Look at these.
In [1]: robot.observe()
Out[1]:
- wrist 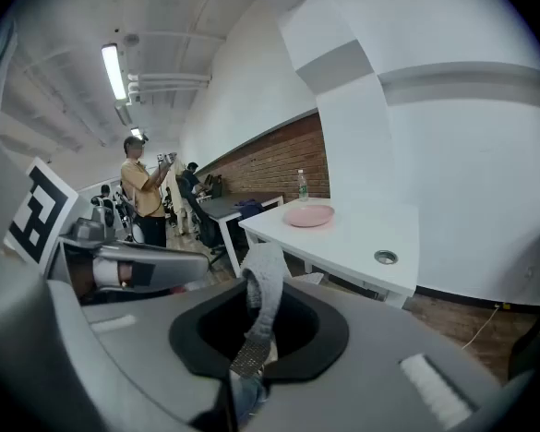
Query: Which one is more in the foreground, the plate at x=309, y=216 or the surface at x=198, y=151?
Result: the plate at x=309, y=216
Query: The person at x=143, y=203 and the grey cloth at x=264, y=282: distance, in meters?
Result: ~1.666 metres
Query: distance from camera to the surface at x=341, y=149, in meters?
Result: ~0.765 metres
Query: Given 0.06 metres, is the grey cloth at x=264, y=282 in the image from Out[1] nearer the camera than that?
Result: nope
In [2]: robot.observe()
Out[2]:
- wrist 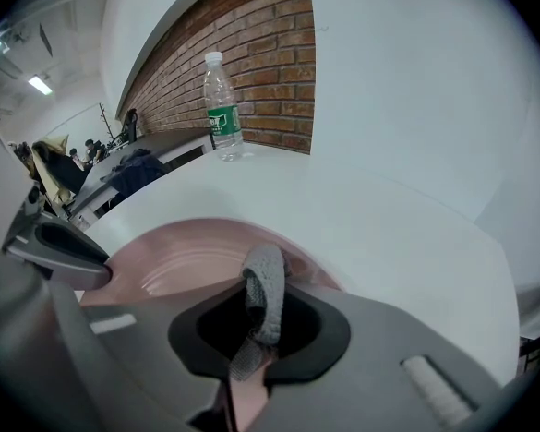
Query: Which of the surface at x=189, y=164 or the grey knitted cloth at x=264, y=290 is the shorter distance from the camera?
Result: the grey knitted cloth at x=264, y=290
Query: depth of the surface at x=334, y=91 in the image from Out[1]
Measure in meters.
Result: ~0.627 metres
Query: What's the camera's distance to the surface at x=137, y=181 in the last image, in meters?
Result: ~0.446 metres
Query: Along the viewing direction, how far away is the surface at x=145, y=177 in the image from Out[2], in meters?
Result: ~0.470 metres
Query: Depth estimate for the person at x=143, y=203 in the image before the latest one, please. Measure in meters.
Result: ~1.124 metres
